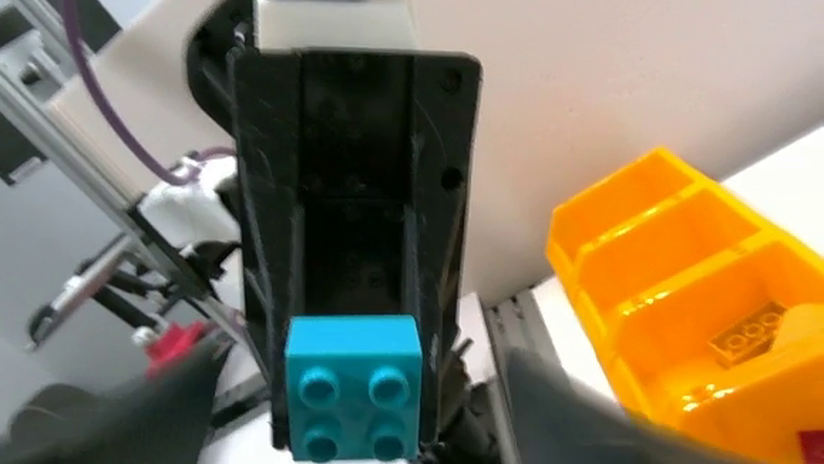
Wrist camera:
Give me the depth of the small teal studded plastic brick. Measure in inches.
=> 5 inches
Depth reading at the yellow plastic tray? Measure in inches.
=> 18 inches
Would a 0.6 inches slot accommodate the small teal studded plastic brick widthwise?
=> no
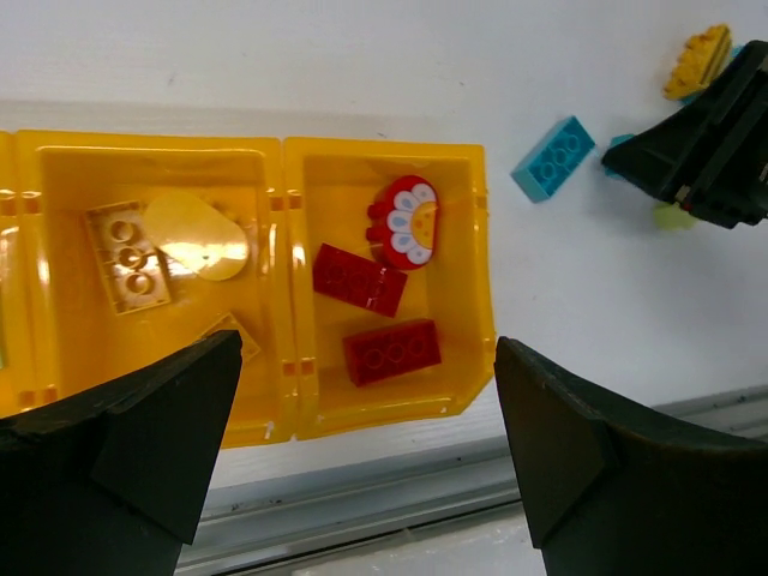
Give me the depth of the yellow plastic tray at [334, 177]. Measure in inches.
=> 12 inches
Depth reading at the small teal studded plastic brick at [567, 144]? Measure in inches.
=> 14 inches
